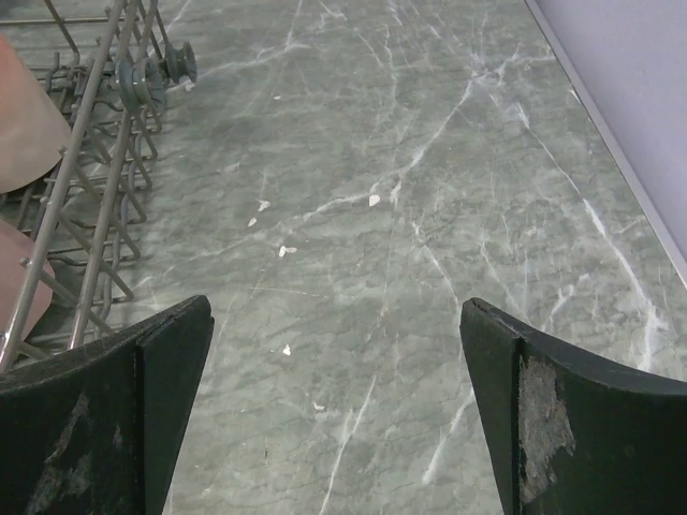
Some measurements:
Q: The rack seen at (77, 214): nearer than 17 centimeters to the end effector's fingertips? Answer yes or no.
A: no
